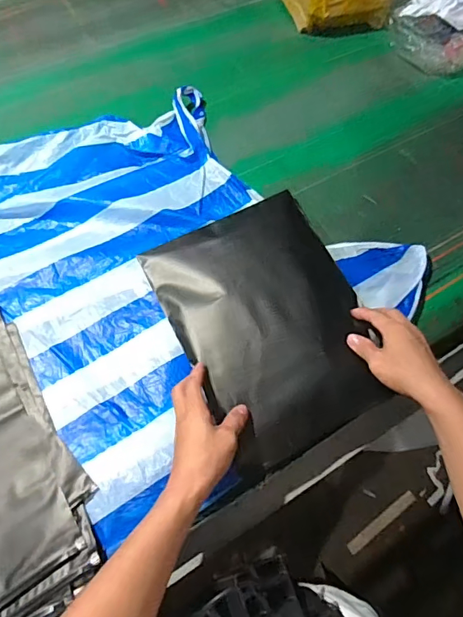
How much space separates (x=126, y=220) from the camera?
0.729 meters

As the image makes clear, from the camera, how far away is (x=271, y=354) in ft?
1.890

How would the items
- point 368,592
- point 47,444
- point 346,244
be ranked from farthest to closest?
point 368,592
point 346,244
point 47,444

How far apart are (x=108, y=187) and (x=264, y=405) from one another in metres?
0.437

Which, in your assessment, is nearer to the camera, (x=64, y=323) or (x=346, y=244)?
(x=64, y=323)

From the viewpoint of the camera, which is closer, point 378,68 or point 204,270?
point 204,270

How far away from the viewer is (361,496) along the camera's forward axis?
133.3 cm

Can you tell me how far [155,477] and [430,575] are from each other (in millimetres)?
1077

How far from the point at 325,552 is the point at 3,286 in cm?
110.2

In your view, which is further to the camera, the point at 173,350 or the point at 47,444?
the point at 173,350

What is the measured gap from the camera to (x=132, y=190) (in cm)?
74.4

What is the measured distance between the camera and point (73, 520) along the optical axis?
1.749ft

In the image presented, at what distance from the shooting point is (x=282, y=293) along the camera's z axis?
0.617m

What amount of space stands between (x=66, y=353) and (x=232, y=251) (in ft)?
0.902

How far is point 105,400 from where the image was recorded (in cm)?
60.8

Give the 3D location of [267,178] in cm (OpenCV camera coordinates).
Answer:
(6.4, -22.9, 78.2)

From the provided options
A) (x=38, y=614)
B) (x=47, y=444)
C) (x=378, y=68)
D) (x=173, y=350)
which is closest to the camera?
(x=38, y=614)

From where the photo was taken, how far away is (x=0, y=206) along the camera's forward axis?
72.0cm

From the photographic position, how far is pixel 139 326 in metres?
0.658

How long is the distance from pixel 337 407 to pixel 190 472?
0.208m

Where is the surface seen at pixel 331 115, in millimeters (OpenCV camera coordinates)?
(195, -377, 863)

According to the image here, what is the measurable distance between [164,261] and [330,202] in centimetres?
31.3

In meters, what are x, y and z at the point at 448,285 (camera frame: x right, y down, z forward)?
(0.343, -0.037, 0.707)
